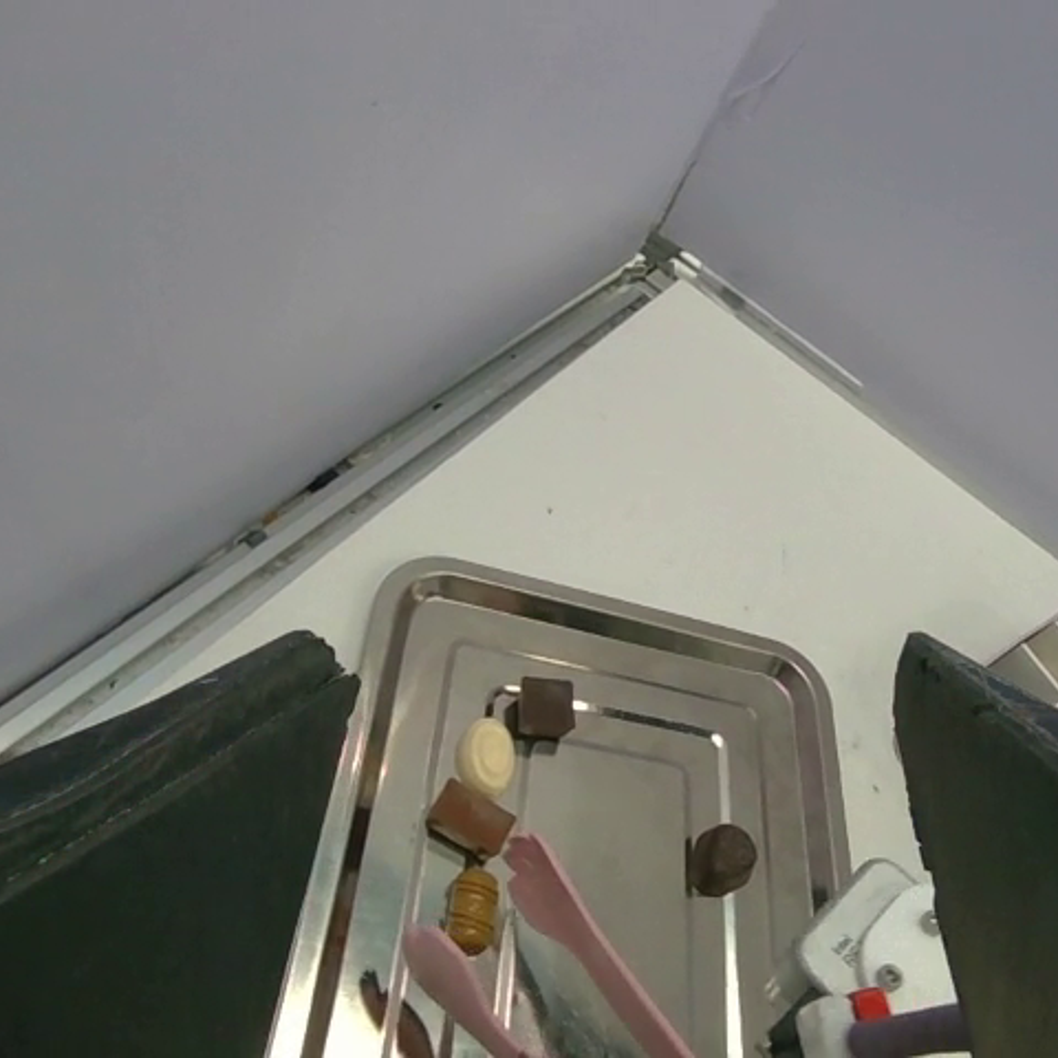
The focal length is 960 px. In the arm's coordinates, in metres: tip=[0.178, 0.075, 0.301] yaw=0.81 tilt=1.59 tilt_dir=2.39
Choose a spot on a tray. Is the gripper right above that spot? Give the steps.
Tray: at (697, 750)
Spot straight below the gripper: (327, 1047)
Error right in the picture ≈ 0.160 m
Error up in the picture ≈ 0.159 m
Picture right, in the arm's axes = (cos(yaw), sin(yaw)) = (cos(0.81), sin(0.81)) = (0.689, 0.724)
Picture up, in the arm's axes = (-sin(yaw), cos(yaw)) = (-0.724, 0.689)
Move = error right * picture right + error up * picture up = 0.160 * (0.689, 0.724) + 0.159 * (-0.724, 0.689) = (-0.005, 0.225) m
Goal = tip + move = (0.178, 0.075) + (-0.005, 0.225) = (0.173, 0.300) m
Distance to move = sqrt((-0.005)^2 + 0.225^2) = 0.225 m
Lined up (within 0.02 m)? 0.225 >= 0.02, so no
